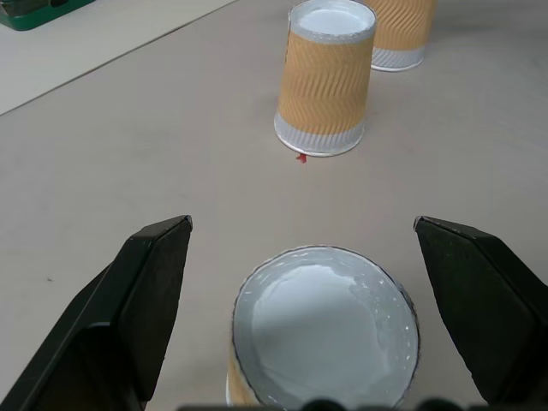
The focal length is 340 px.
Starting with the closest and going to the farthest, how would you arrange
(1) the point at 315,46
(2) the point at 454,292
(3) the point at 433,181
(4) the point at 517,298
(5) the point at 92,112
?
(4) the point at 517,298 < (2) the point at 454,292 < (1) the point at 315,46 < (3) the point at 433,181 < (5) the point at 92,112

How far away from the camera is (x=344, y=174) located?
231 mm

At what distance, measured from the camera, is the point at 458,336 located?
0.264ft

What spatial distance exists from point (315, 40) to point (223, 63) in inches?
5.80

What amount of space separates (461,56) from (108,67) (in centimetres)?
33.8

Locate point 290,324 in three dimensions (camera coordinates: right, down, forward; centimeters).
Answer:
(0.5, 3.2, 9.3)

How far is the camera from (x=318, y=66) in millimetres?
202

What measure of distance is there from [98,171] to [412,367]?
228 mm

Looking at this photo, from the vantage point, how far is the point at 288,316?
9.5cm

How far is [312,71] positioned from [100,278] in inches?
7.00

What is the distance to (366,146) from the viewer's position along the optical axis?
247 millimetres

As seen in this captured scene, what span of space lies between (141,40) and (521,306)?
1.274ft

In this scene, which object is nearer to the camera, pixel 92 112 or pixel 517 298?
pixel 517 298

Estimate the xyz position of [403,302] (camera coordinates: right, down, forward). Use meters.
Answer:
(0.036, 0.026, 0.093)

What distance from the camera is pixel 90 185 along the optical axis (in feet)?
0.747

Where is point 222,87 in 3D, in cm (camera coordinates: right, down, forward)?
(-4.4, -10.5, 29.3)

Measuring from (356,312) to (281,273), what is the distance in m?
0.024

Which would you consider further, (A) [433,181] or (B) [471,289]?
(A) [433,181]

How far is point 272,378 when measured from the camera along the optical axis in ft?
0.279

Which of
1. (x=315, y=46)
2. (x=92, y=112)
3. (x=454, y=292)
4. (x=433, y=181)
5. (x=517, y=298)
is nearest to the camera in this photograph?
(x=517, y=298)

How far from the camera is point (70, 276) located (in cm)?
18.7

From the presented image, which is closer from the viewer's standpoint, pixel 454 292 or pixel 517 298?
pixel 517 298

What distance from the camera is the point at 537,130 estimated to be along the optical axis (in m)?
0.257
